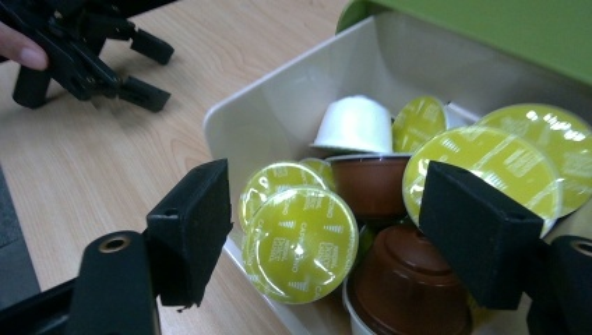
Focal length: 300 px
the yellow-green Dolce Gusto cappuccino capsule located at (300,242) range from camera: 13 centimeters
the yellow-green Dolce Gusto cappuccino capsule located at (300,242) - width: 5 centimeters
